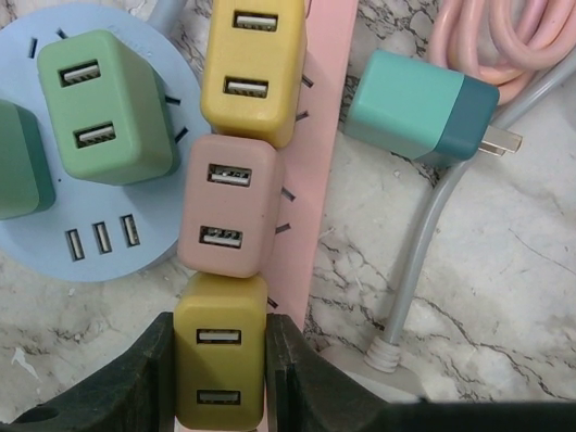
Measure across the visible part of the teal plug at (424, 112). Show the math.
Physical span ≈ 6.2 cm
Opposite edges: (356, 92), (520, 141)
Span in pixels = √((520 - 356)² + (141 - 92)²) = 171 px
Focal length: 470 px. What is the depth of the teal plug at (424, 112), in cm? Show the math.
Depth = focal length · physical span / span in pixels = 470 · 6.2 / 171 = 17.0 cm
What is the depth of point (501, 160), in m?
0.194
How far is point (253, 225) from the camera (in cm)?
13.5
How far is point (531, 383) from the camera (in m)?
0.204
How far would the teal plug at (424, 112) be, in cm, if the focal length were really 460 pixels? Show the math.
Depth = focal length · physical span / span in pixels = 460 · 6.2 / 171 = 16.7 cm
